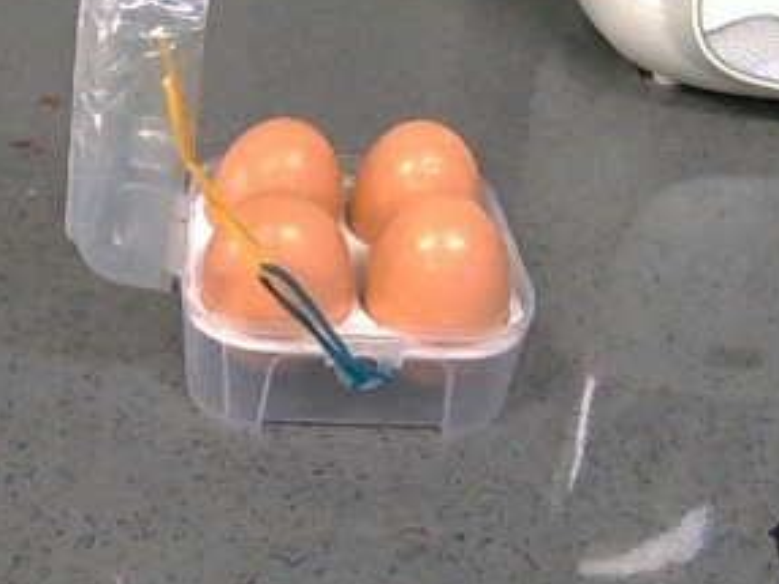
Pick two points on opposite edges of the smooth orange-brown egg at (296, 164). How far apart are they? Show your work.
Actual size ≈ 3.5 cm
Opposite edges: (226, 155), (339, 170)
Size in the image = √((339 − 226)² + (170 − 155)²) = 114 px
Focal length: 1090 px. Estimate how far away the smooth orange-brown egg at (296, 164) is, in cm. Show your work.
Depth = focal length × actual size / size in the image = 1090 × 3.5 / 114 = 33.5 cm
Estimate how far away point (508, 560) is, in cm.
26.9
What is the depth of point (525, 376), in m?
0.333
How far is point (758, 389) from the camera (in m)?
0.333
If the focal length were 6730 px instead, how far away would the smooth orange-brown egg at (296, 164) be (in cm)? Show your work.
Depth = focal length × actual size / size in the image = 6730 × 3.5 / 114 = 206.6 cm
